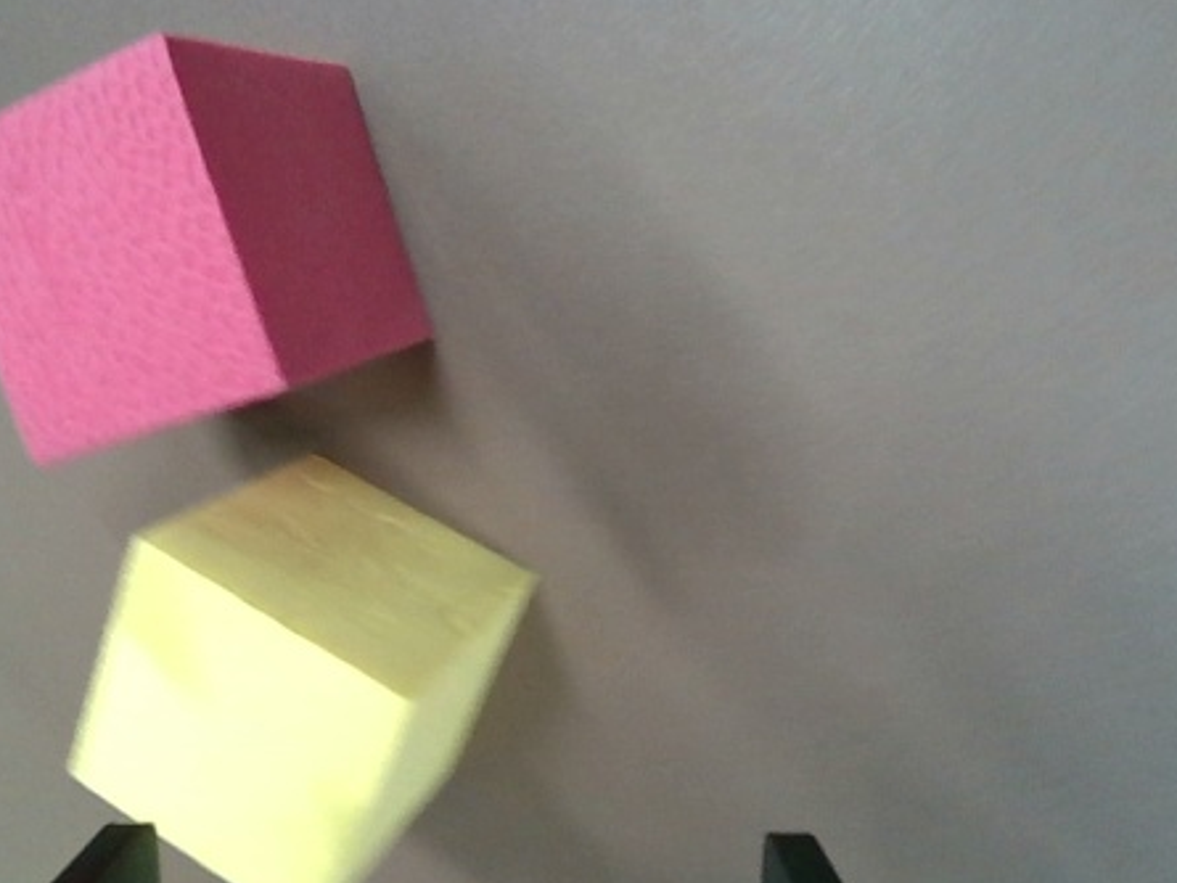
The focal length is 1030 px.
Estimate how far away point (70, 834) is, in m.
0.305
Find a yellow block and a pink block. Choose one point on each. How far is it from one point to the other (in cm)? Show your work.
Yellow block: pixel (302, 646), depth ≈ 17.8 cm
Pink block: pixel (167, 228), depth ≈ 16.8 cm
Gap in the image plane ≈ 7.3 cm
Depth gap = 17.8 − 16.8 = 1.0 cm
Total distance = √(gap in the image plane² + depth gap²) = √(7.3² + 1.0²) = 7.4 cm
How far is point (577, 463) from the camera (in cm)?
21.8
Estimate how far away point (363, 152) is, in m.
0.209
